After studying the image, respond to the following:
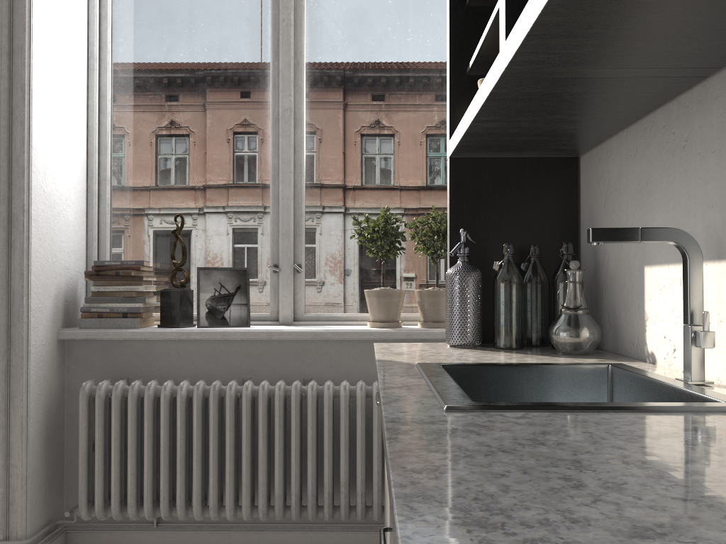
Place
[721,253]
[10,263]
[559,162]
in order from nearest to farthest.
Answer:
[721,253]
[559,162]
[10,263]

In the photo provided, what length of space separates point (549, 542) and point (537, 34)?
81cm

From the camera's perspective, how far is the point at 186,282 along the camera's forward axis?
2679 mm

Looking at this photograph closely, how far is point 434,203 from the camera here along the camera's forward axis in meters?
2.85

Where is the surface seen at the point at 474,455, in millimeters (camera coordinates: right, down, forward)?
(119, 189, 669)

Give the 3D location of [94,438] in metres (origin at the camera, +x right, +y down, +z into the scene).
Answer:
(-1.08, 0.65, 2.52)

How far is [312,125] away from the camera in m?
2.86

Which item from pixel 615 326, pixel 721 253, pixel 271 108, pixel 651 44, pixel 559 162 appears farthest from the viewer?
pixel 271 108

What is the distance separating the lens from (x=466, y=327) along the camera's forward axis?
1819 millimetres

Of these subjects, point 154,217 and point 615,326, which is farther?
point 154,217

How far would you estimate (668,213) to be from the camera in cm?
138

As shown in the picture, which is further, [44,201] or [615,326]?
[44,201]

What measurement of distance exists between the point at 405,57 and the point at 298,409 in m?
1.63

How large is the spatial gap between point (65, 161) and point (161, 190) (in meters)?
0.41

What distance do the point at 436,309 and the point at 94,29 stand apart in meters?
1.97

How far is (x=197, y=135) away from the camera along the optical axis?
2.86m

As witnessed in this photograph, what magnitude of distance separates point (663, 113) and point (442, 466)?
1.12 m

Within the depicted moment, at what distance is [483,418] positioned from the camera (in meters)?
0.86

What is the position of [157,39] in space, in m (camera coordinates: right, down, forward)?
(-0.94, -1.09, 2.87)

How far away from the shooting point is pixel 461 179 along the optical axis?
1.95 metres

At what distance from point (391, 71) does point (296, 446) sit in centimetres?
169

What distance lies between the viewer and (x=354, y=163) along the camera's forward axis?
2853mm

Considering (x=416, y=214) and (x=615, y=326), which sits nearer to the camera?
(x=615, y=326)
